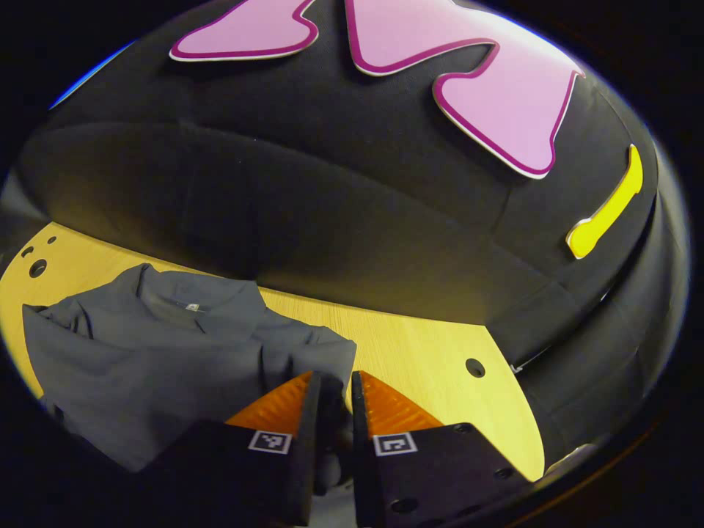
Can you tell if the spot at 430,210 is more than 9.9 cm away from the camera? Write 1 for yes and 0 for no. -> 1
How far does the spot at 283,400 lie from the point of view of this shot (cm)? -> That's 9.4 cm.
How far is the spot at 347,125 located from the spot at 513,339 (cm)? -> Best guess: 63.3 cm.
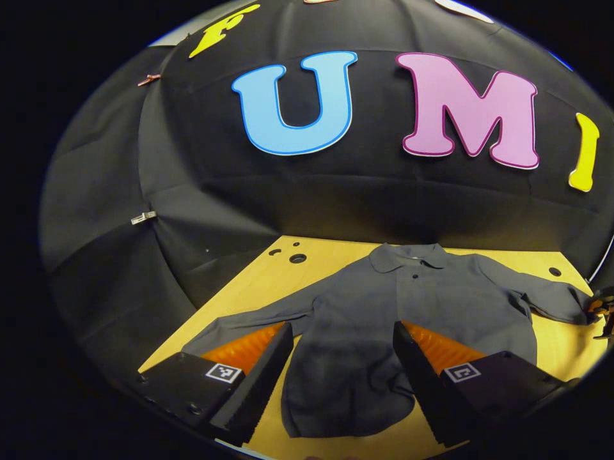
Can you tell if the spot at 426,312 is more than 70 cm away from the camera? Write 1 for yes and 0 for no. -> 0
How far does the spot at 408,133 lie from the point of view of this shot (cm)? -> That's 35.0 cm.
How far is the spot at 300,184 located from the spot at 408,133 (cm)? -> Best guess: 31.6 cm.
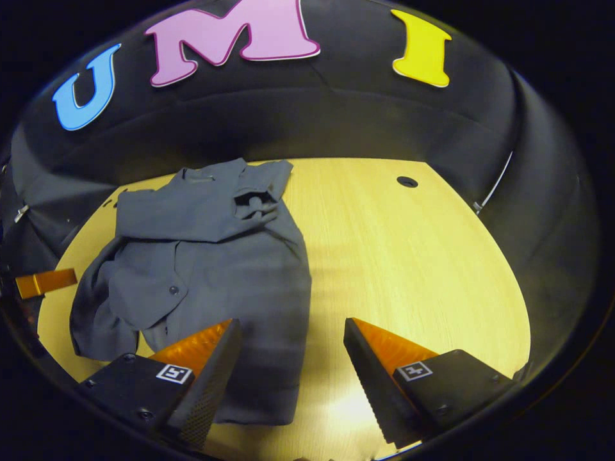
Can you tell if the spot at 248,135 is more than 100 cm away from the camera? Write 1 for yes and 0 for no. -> 0
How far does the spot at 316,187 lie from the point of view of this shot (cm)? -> That's 44.3 cm.
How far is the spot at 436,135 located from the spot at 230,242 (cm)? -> Best guess: 61.4 cm.
